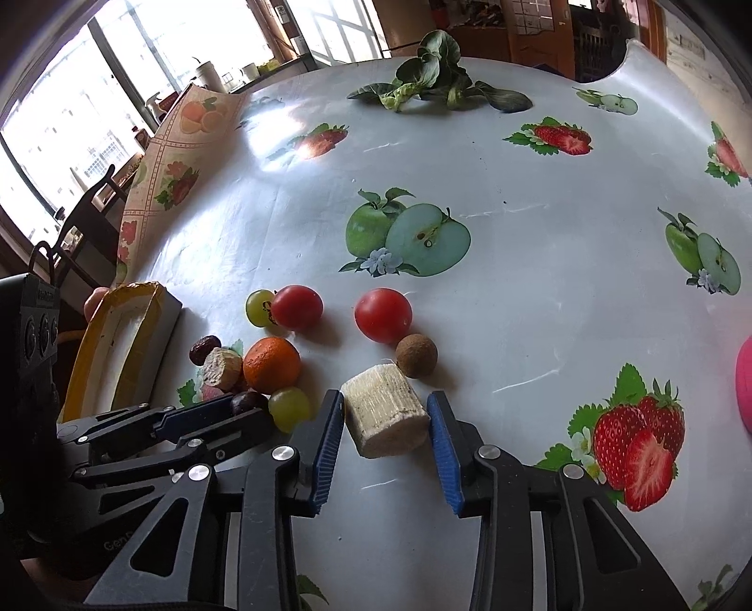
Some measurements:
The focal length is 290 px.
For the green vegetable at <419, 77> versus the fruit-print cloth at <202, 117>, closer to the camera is the green vegetable.
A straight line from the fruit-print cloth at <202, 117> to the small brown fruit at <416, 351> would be 52.8 cm long.
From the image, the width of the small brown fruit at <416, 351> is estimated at 2.0 cm.
